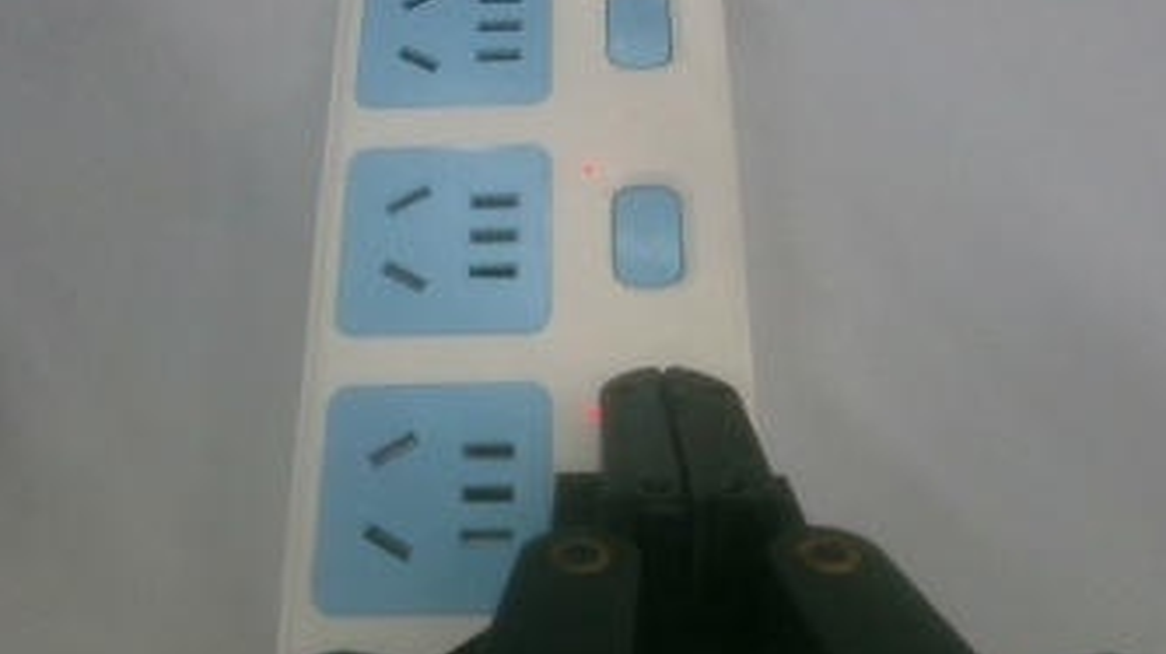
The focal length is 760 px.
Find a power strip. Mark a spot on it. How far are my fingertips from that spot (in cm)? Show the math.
Where the fingertips would meet: at (654, 425), depth ~ 11.2 cm
Power strip: at (533, 295), depth ~ 12.1 cm
Ahead = object depth - fingertip depth = 12.1 - 11.2 = 0.9 cm
Right of the fingertips ~ -1.8 cm
Down from the fingertips ~ -2.0 cm
Total distance = sqrt(ahead**2 + right**2 + down**2) = sqrt(0.9**2 + (-1.8)**2 + (-2.0)**2) = 2.8 cm
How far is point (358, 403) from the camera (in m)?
0.12
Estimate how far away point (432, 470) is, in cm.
11.3
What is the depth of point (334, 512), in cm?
11.2
